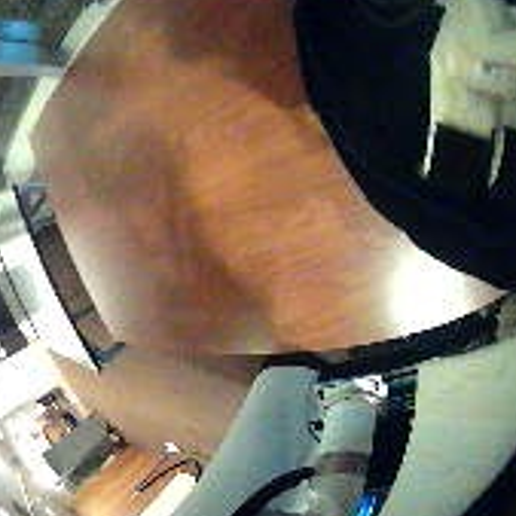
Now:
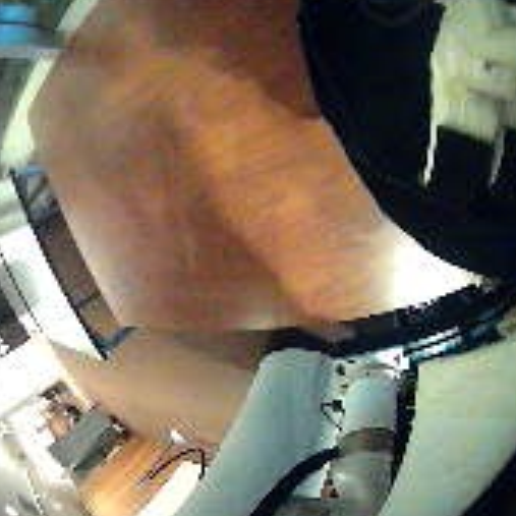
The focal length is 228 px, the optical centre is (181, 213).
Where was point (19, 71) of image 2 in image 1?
[24, 86]
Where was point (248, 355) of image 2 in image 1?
[245, 369]
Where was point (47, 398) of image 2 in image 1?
[44, 404]
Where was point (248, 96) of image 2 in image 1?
[249, 107]
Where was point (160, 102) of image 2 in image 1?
[162, 115]
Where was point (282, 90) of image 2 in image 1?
[283, 100]
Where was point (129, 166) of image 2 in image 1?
[129, 180]
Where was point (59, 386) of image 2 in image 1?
[56, 393]
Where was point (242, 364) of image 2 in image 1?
[239, 378]
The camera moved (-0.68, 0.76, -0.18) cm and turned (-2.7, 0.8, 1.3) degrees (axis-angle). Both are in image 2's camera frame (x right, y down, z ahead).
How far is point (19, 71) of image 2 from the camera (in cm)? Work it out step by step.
In image 1: (24, 86)
Lens distortion: too large to triangulate
Depth by eye ≈ 98.7 cm
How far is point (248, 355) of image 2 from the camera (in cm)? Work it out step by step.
In image 1: (245, 369)
Lens distortion: too large to triangulate
Depth by eye ≈ 136.2 cm
